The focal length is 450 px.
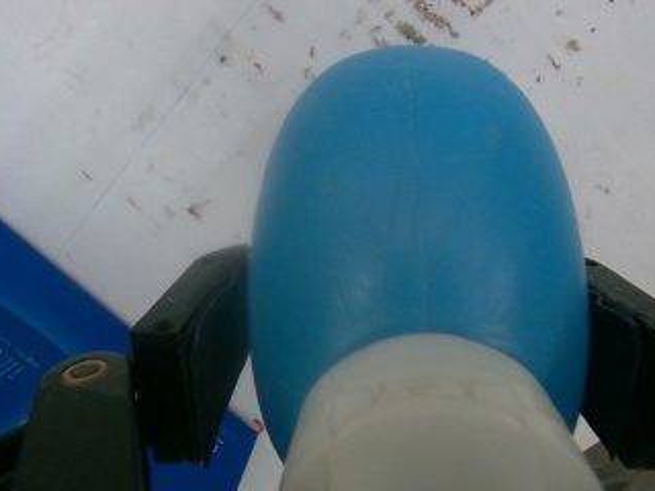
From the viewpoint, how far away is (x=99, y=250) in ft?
0.807

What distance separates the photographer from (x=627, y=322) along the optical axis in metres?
0.071

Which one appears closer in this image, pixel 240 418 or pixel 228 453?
pixel 228 453

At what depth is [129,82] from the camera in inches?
8.54

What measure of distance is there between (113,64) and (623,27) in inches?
9.16

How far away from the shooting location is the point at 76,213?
241 mm

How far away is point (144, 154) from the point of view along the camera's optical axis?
0.227 m

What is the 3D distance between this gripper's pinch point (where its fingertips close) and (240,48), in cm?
14.7

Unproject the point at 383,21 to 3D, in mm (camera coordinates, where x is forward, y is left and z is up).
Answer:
(197, -25, 100)

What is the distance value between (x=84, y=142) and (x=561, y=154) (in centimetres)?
23.5

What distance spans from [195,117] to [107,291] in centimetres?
11.1

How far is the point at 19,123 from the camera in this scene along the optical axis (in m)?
0.229

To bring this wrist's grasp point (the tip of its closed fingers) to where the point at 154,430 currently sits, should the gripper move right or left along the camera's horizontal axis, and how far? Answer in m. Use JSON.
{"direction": "left", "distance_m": 0.042}

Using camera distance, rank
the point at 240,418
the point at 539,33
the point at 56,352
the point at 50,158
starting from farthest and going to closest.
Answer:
the point at 240,418 > the point at 50,158 > the point at 56,352 > the point at 539,33

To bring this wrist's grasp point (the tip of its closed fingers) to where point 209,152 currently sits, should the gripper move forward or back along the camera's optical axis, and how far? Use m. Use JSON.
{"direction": "forward", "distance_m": 0.110}

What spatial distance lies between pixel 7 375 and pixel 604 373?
8.54 inches

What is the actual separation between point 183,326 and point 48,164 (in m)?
0.210

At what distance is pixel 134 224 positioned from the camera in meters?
0.239

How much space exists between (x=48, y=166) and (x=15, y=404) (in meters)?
0.118

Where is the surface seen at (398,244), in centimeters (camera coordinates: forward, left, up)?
(6.5, -1.0, 0.0)

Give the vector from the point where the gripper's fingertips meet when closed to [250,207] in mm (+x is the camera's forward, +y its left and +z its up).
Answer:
(117, 54, 27)

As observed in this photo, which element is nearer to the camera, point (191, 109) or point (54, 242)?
point (191, 109)

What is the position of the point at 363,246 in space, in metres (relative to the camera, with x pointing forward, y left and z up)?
(0.065, -0.005, 0.000)

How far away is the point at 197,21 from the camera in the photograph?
8.08 inches

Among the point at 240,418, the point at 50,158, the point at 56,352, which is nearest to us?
the point at 56,352

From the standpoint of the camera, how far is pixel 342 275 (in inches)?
2.54

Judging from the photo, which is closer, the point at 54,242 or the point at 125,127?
the point at 125,127
